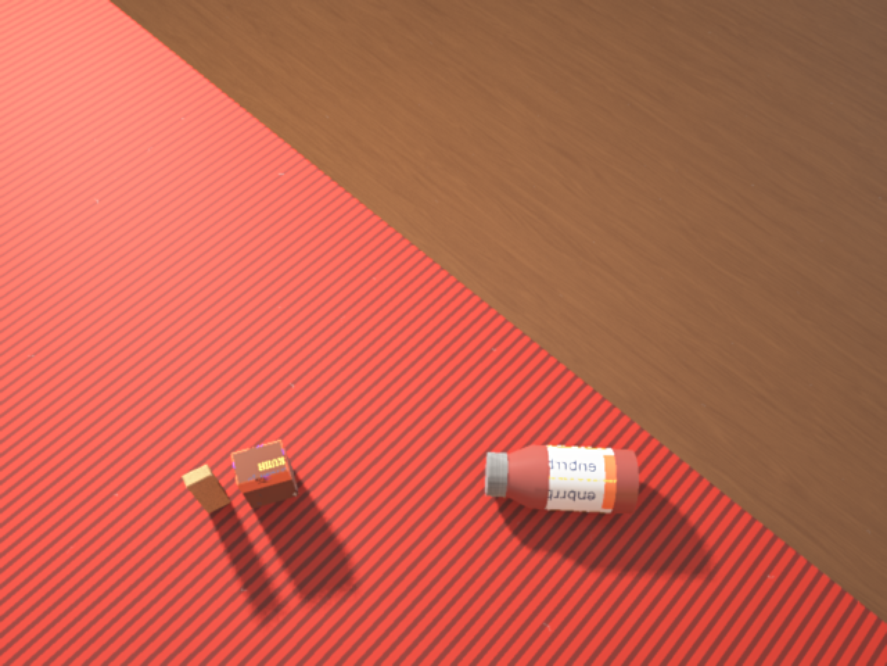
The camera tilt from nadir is 29 deg.
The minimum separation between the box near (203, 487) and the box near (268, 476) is 13 mm.
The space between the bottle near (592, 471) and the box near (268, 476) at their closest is 132 mm.
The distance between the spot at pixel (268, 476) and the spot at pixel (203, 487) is 43 mm.
